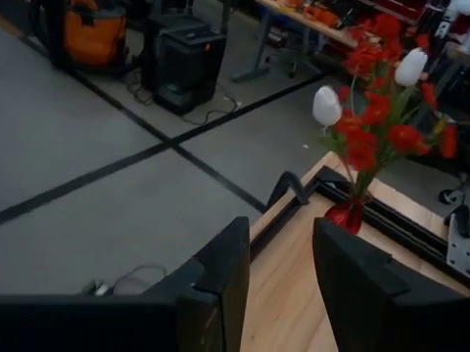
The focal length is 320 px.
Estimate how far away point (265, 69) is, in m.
3.613
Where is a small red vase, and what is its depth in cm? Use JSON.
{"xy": [345, 213], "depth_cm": 56.9}
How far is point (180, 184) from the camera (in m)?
1.843
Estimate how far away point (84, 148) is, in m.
1.831
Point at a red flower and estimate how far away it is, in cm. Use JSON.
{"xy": [405, 140], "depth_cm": 40.2}
